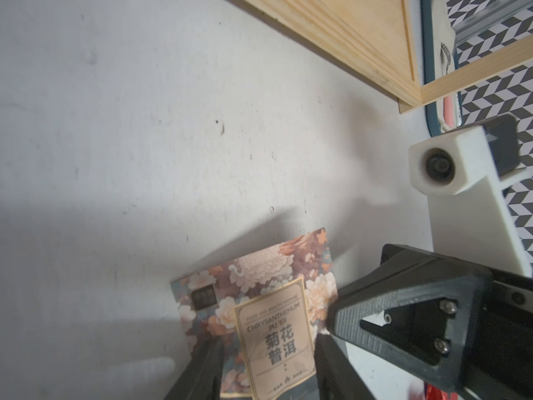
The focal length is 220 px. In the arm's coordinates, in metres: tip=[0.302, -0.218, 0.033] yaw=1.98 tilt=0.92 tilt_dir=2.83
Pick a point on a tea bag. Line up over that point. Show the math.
Tea bag: pixel (268, 312)
Where the gripper would land: (242, 334)
Gap right in the image ~ 0.014 m
Gap up in the image ~ 0.007 m
Image right, in the arm's axes = (cos(yaw), sin(yaw)) = (cos(1.98), sin(1.98)) = (-0.398, 0.917)
Image up, in the arm's axes = (-sin(yaw), cos(yaw)) = (-0.917, -0.398)
Move = gap right * image right + gap up * image up = 0.014 * (-0.398, 0.917) + 0.007 * (-0.917, -0.398) = (-0.012, 0.010) m
New position = tip + move = (0.302, -0.218) + (-0.012, 0.010) = (0.290, -0.208) m
Length of the move = sqrt((-0.012)**2 + 0.010**2) = 0.016 m
Lined up already (within 0.02 m)? 0.016 < 0.02, so yes
